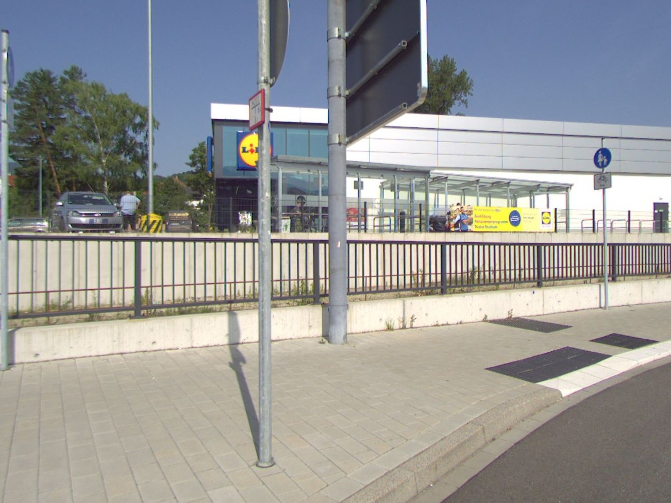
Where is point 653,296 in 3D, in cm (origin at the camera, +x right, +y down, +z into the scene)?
(704, 96, 1128)

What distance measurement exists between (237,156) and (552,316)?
20.5 meters

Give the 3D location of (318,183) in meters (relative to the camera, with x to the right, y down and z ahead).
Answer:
(-0.59, -2.35, 17.92)

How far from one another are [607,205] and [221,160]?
24096 millimetres

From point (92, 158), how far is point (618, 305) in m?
70.0

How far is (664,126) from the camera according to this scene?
32.6 metres

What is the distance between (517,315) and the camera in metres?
9.12

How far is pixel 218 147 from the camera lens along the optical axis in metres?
26.6

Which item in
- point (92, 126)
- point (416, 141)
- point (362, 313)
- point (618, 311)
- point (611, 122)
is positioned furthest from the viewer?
point (92, 126)

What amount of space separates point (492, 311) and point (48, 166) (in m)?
76.6

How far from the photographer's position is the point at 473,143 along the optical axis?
29.8 m

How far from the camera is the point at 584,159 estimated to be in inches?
1238

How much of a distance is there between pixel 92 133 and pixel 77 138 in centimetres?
650

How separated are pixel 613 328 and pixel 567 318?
892mm

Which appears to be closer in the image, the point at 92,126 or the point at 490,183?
the point at 490,183

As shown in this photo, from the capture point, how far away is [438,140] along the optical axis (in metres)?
29.3

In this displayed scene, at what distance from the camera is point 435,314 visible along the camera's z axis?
817 centimetres

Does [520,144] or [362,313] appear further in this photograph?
[520,144]

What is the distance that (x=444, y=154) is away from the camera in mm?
29388

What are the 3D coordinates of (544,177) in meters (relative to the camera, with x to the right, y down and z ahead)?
(12.95, -4.42, 31.10)

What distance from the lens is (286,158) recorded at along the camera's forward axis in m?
17.2

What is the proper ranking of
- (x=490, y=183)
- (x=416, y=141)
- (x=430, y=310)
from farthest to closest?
1. (x=416, y=141)
2. (x=490, y=183)
3. (x=430, y=310)
